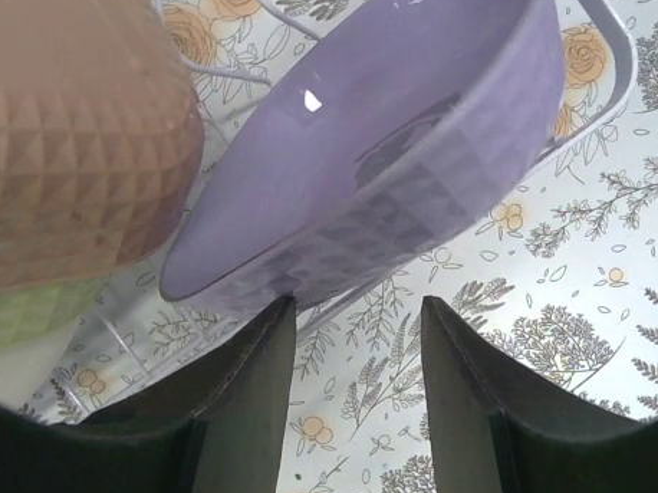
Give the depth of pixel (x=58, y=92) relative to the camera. Roughly 12.5 cm from the viewpoint.
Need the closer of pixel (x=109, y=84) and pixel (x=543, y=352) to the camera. Closer: pixel (x=109, y=84)
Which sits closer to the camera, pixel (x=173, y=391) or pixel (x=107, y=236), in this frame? The closer one is pixel (x=173, y=391).
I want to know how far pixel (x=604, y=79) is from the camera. I'd estimate 28.4 cm.
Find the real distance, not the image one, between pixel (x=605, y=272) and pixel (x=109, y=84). About 25.3 cm.
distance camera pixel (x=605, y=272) The depth is 28.7 cm.
